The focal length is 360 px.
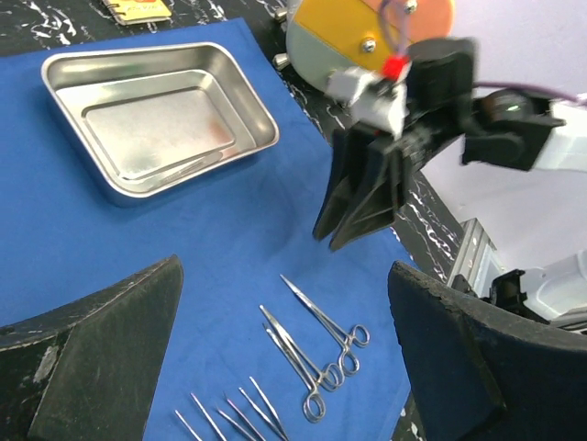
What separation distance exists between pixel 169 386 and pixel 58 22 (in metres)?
0.41

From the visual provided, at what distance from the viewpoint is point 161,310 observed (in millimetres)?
128

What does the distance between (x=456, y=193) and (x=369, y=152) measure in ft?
1.88

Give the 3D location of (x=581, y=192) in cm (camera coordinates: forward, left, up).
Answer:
(70.1, -58.1, 6.0)

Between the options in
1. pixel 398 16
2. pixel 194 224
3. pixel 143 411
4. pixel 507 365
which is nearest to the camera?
pixel 507 365

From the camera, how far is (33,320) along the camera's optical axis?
0.277 ft

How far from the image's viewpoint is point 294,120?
57.0 centimetres

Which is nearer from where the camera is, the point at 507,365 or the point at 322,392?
the point at 507,365

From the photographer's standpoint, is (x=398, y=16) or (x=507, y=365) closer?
(x=507, y=365)

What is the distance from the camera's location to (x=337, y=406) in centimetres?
42.1

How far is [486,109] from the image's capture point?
371mm

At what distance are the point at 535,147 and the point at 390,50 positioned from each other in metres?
0.29

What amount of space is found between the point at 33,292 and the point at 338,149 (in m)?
0.31

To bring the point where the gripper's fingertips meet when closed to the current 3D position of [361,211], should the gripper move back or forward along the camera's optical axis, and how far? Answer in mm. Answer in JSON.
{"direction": "forward", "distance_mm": 223}

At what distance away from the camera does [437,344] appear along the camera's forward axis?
0.323 feet

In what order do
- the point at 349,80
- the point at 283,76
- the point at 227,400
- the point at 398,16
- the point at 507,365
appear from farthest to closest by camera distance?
the point at 283,76
the point at 398,16
the point at 227,400
the point at 349,80
the point at 507,365

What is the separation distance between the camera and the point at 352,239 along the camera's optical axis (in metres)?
0.39

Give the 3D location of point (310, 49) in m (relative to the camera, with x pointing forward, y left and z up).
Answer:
(0.551, -0.036, 0.267)

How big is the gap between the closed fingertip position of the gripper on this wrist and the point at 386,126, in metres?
0.24

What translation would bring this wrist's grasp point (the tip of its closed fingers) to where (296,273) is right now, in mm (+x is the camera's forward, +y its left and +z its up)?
(311, -14, -45)

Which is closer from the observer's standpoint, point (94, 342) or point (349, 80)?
point (94, 342)

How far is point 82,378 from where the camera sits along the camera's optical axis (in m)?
0.08

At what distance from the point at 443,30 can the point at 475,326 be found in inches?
22.37

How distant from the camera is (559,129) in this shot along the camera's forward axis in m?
0.34

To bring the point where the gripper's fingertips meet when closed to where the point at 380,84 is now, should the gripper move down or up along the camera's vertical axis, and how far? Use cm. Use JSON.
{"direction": "up", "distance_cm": 14.0}

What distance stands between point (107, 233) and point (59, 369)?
0.982 feet

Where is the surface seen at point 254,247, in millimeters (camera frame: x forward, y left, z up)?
(437, 39, -30)
